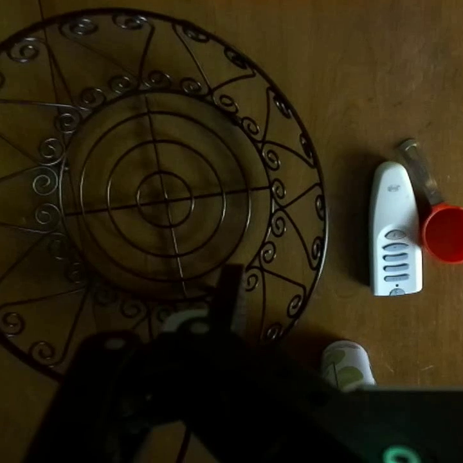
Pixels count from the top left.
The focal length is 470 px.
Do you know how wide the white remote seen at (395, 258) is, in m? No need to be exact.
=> 0.05 m
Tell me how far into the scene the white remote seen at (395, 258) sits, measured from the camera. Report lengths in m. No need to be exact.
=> 0.45 m
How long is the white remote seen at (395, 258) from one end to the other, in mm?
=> 130 mm
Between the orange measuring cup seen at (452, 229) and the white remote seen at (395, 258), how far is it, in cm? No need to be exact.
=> 6 cm
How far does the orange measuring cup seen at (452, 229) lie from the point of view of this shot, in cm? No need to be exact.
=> 43 cm
